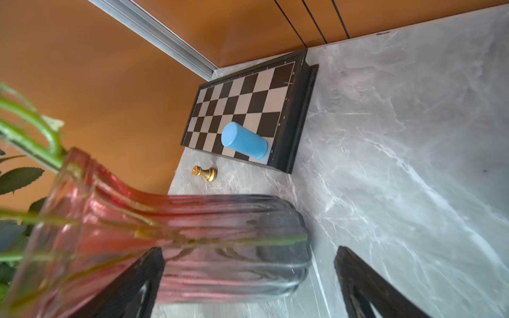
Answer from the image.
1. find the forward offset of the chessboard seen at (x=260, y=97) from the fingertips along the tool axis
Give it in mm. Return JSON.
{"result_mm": 226}
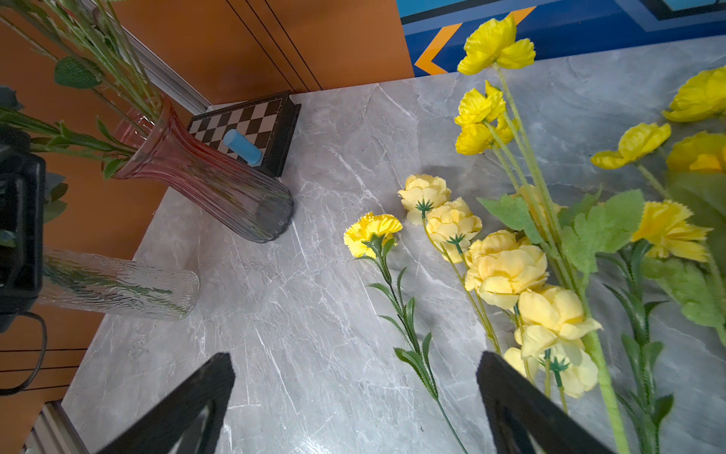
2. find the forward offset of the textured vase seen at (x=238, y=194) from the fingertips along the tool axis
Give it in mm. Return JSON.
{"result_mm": 256}
